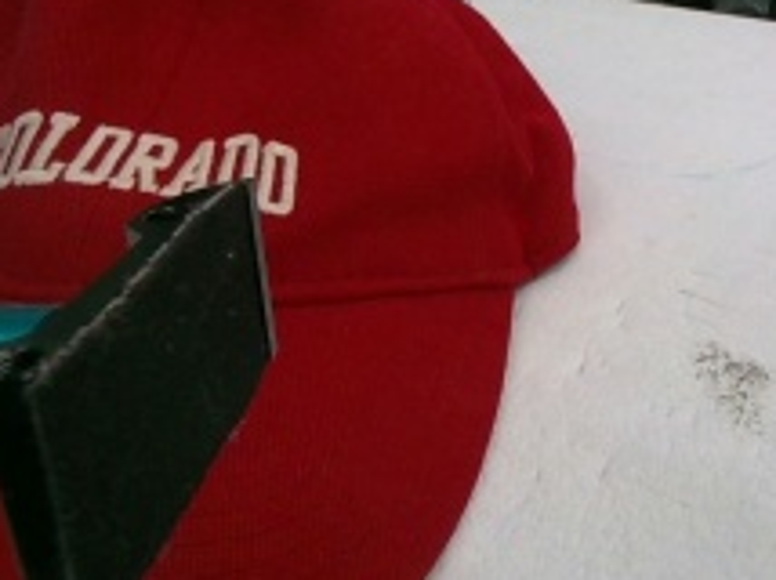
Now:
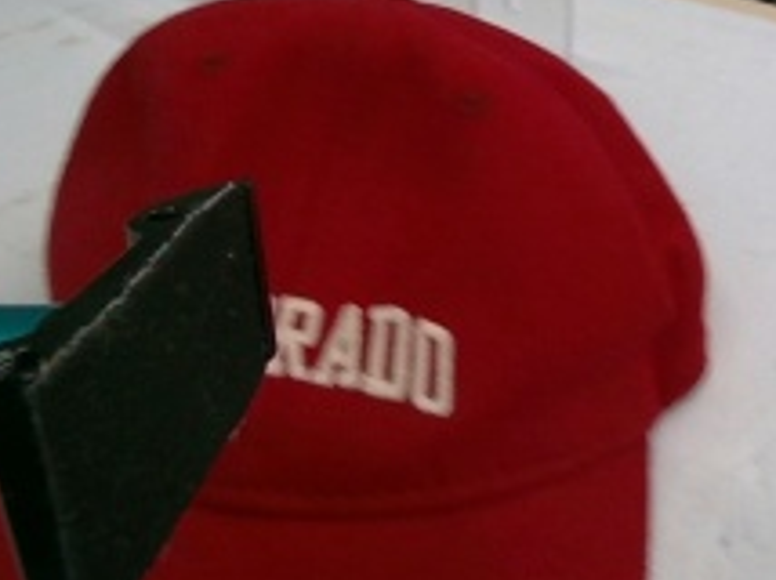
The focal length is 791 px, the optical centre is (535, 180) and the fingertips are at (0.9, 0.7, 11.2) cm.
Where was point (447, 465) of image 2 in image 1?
[289, 262]
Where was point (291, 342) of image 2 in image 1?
[146, 166]
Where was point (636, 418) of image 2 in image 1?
[492, 259]
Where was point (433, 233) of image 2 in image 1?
[286, 75]
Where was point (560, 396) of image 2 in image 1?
[406, 215]
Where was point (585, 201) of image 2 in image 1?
[431, 46]
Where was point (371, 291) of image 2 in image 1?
[226, 127]
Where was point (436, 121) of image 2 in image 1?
out of view
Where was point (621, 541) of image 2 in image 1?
[473, 357]
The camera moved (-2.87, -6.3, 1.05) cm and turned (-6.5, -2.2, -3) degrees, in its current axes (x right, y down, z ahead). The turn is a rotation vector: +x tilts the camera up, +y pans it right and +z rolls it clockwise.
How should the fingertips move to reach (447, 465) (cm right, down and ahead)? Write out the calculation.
In image 1: (289, 262)
Lens distortion: small
Without the rotation = (289, 262) rotated by (6.5, 2.2, 3) degrees = (321, 160)
Parallax in y = 160 - 465 = -305 px
Pixels from centre = 160 - 180 = -20 px
Depth = (focal length × move down - pixels from centre × move ahead) / parallax = (791 × (-6.3) - (-20) × 1.05) / (-305) = (-4983.3 - (-21)) / (-305) = -4962.3 / (-305) = 16.3 cm
Right of the camera = (x - centre x) × depth / focal length = (447 - 535) × 16.3 / 791 = -1.8 cm
Down from the camera = (y - centre y) × depth / focal length = (465 - 180) × 16.3 / 791 = 5.9 cm
From the fingertips = (right, down, depth) - fingertips = (-1.8, 5.9, 16.3) - (0.9, 0.7, 11.2) = (-2.7, 5.2, 5.1) cm
Between the fingers? no
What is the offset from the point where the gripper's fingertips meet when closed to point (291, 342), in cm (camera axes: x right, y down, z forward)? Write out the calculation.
In image 1: (146, 166)
Lens distortion: small
Without the rotation = (146, 166) rotated by (6.5, 2.2, 3) degrees = (183, 57)
Parallax in y = 57 - 342 = -285 px
Pixels from centre = 57 - 180 = -123 px
Depth = (focal length × move down - pixels from centre × move ahead) / parallax = (791 × (-6.3) - (-123) × 1.05) / (-285) = (-4983.3 - (-129.15)) / (-285) = -4854.15 / (-285) = 17.0 cm
Right of the camera = (x - centre x) × depth / focal length = (291 - 535) × 17.0 / 791 = -5.2 cm
Down from the camera = (y - centre y) × depth / focal length = (342 - 180) × 17.0 / 791 = 3.5 cm
From the fingertips = (right, down, depth) - fingertips = (-5.2, 3.5, 17.0) - (0.9, 0.7, 11.2) = (-6.1, 2.8, 5.8) cm
Between the fingers? no
